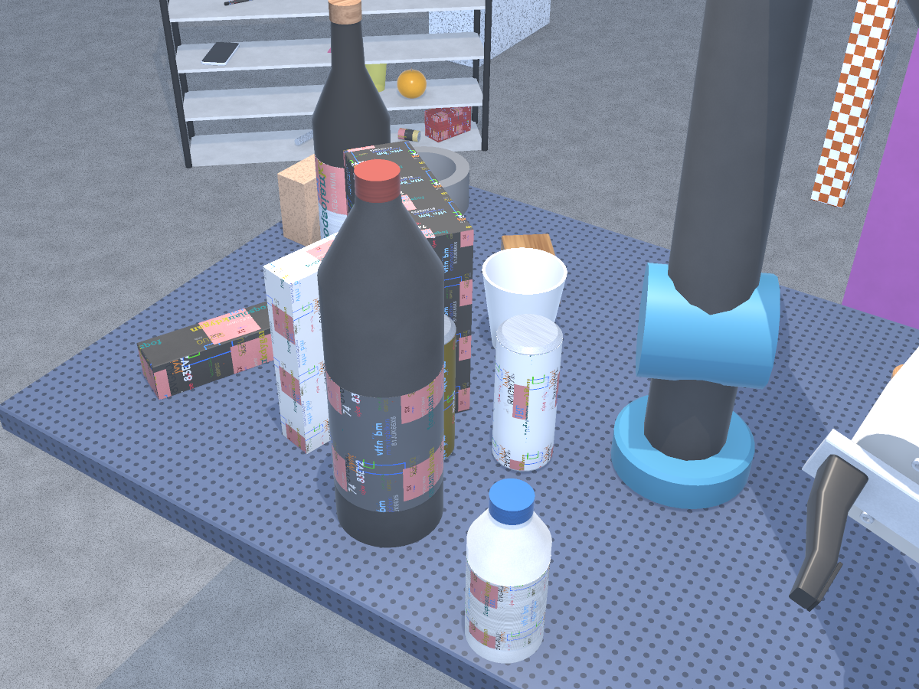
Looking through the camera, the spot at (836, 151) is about 2.802 m away.
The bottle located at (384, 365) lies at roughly 0.737 m from the camera.
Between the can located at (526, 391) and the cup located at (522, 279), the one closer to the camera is the can.
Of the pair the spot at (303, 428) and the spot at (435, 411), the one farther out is the spot at (303, 428).
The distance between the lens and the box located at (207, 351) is 0.987 m.
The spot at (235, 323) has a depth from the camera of 1.018 m.
